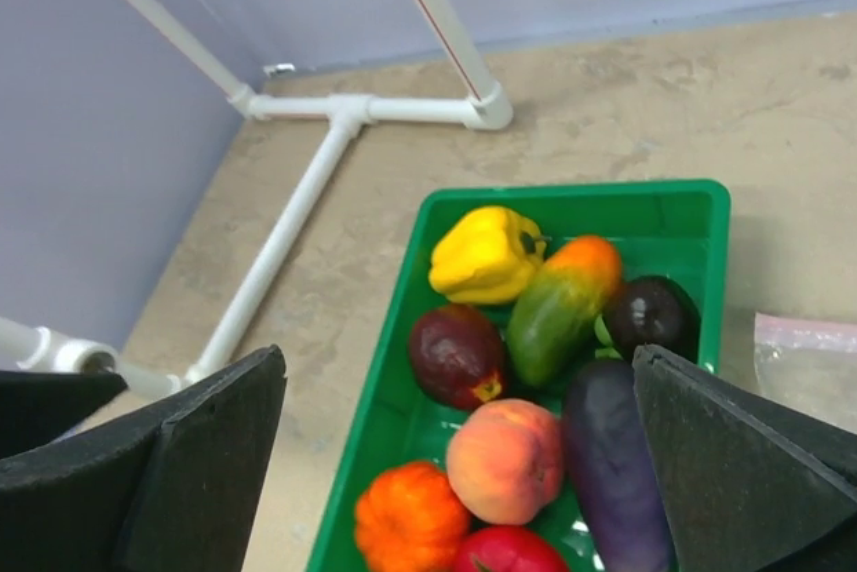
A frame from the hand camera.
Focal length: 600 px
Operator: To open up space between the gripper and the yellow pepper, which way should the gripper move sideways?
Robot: left
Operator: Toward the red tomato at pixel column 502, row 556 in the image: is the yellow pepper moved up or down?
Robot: down
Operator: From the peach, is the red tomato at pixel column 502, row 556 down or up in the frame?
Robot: down
